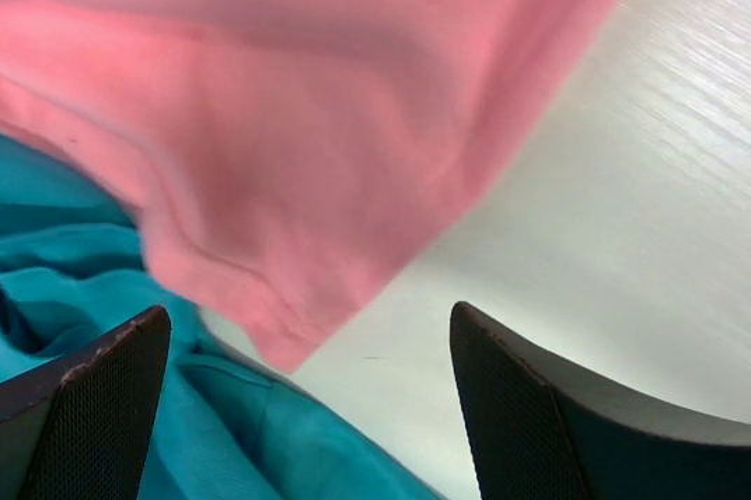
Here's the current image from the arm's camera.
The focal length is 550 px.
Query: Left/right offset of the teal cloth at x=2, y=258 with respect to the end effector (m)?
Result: Left: 0.116 metres.
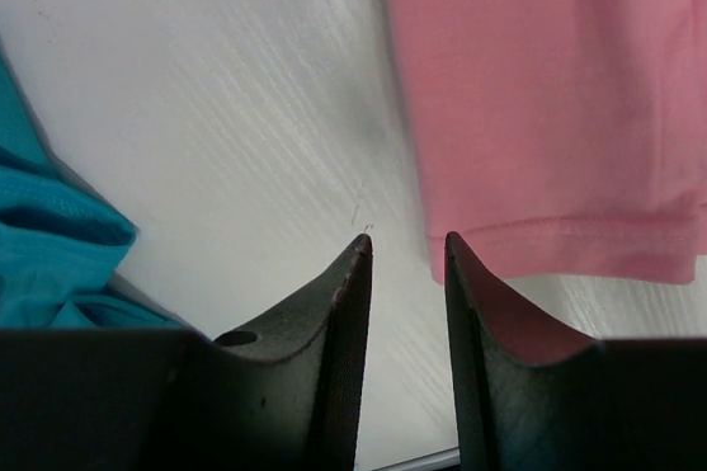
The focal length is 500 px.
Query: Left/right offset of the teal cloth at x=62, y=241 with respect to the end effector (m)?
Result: Left: 0.137 metres.
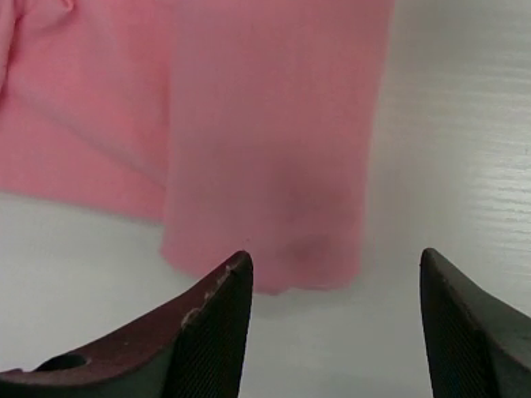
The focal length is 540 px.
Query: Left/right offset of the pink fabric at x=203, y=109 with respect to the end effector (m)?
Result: Left: 0.044 metres.
